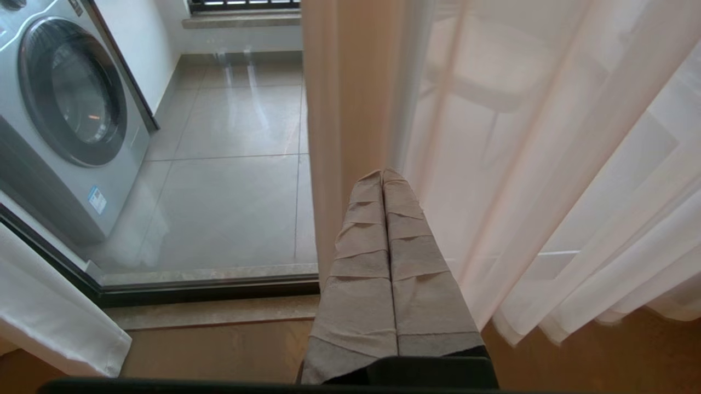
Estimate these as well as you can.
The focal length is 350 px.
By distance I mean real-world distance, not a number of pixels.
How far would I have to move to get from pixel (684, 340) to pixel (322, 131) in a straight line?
143.0 centimetres
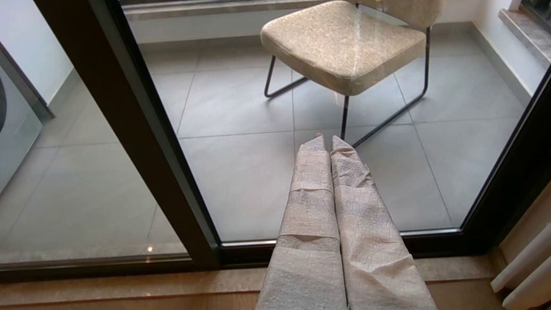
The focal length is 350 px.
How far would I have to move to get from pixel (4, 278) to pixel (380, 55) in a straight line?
152.1 centimetres
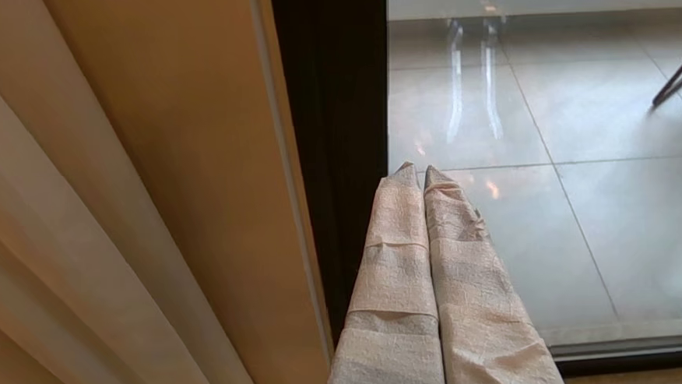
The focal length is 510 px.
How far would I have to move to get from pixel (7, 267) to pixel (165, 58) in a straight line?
20.5 centimetres
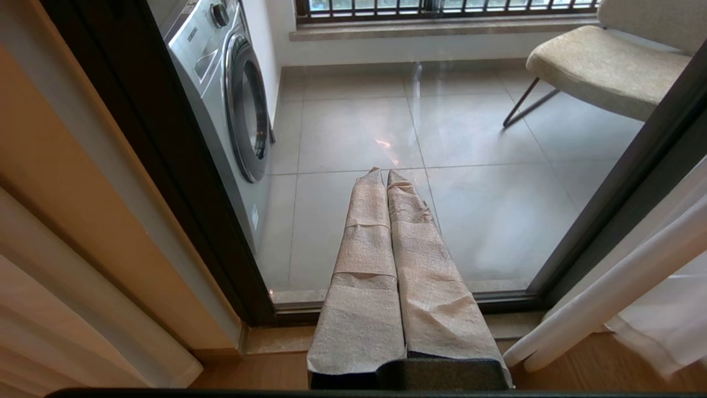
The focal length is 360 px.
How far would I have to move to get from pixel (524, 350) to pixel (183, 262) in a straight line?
89.4 centimetres
